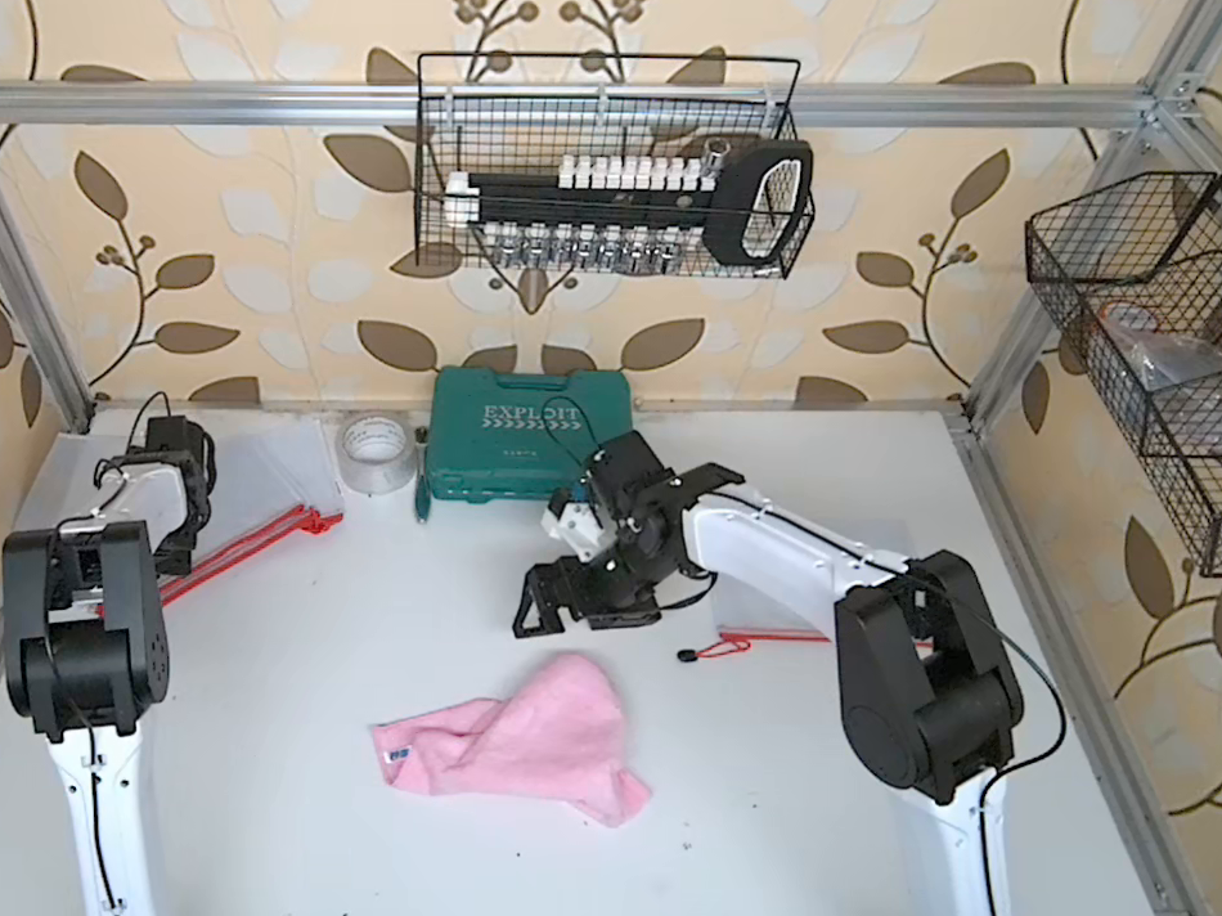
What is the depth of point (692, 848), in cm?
87.6
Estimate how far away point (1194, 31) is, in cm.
86.3
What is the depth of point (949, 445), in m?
1.20
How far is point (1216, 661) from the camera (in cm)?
88.2
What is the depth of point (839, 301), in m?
1.13
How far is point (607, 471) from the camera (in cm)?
85.6
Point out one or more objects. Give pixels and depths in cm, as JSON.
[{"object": "clear tape roll", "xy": [376, 453], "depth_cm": 117.8}, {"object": "black socket holder rail", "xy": [621, 211], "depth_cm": 85.7}, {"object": "clear plastic bag in basket", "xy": [1205, 399], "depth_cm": 71.3}]
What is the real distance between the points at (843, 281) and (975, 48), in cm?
27.6
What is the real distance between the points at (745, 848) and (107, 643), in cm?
60.3
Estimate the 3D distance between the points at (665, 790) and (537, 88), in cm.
69.4
